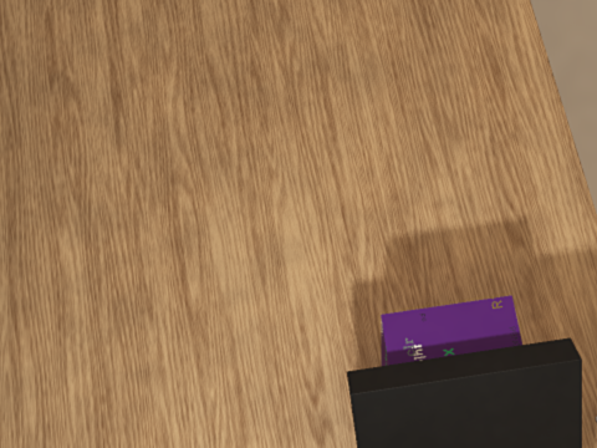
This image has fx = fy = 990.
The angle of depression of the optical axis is 66°.
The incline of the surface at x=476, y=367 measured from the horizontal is 39°.
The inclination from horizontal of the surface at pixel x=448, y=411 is 50°.
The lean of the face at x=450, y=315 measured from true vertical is 90°.
